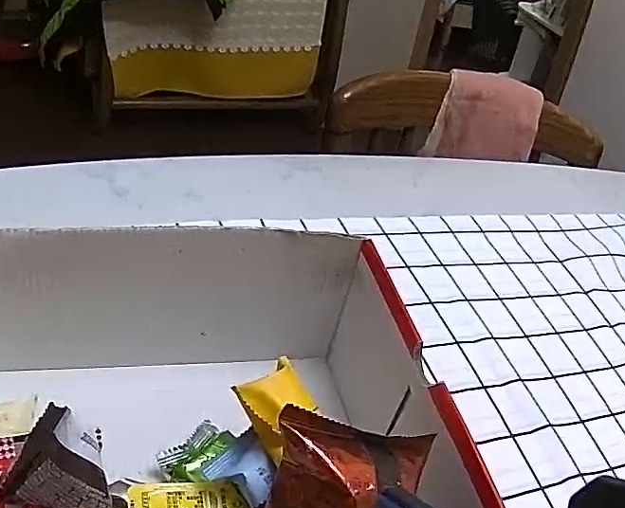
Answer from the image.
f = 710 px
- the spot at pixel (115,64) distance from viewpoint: 1959 mm.
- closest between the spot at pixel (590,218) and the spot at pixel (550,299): The spot at pixel (550,299).
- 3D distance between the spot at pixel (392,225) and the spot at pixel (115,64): 1529 mm.
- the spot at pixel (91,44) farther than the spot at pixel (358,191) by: 1248 mm.
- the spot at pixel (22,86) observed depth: 2263 mm.
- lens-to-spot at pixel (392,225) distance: 668 mm.
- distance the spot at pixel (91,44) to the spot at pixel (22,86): 469 mm.
